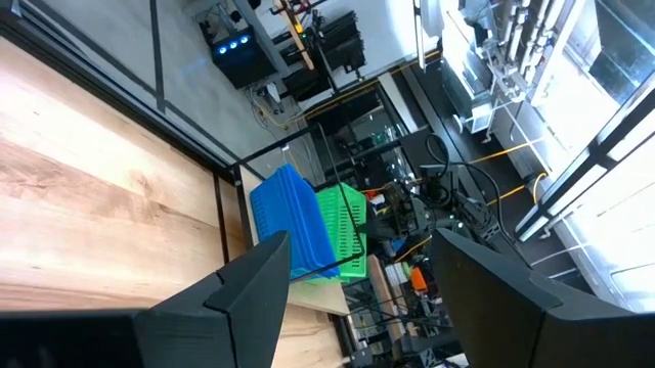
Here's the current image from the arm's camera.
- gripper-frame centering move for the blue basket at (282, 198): 0.075 meters to the left, 0.111 meters down
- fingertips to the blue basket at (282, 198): 0.344 meters
